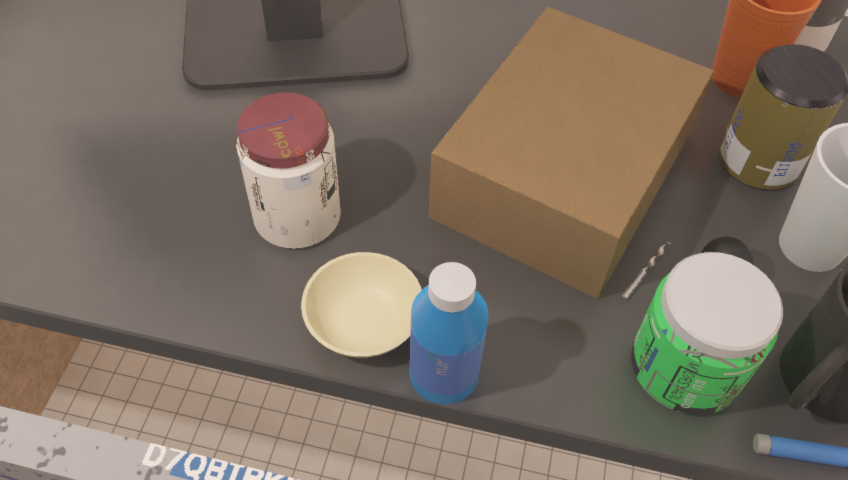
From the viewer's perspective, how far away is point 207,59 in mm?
826

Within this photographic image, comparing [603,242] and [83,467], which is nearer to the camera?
[83,467]

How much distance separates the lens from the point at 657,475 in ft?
4.421

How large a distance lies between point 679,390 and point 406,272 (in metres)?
0.219

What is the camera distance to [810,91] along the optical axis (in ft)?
2.216

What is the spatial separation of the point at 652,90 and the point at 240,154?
1.118 ft

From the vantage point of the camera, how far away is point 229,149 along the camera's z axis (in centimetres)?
77.2

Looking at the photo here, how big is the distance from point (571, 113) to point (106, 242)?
398mm

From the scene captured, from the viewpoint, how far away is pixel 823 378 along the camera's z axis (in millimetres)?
558

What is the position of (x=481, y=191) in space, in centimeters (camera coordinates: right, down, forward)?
(4.5, -3.8, 66.5)

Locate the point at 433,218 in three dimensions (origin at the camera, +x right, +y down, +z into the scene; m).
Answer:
(0.008, -0.018, 0.727)

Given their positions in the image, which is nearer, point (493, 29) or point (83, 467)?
point (83, 467)

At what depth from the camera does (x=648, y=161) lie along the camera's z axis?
66.2 cm

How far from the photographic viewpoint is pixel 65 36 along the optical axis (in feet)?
2.808

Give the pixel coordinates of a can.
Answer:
(782, 115)

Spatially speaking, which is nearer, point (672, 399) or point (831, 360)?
point (831, 360)

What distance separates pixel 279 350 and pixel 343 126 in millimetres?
239

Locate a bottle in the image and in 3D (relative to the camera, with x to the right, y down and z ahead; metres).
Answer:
(447, 335), at (0.015, 0.062, 0.555)

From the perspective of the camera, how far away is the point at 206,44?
83.9 cm
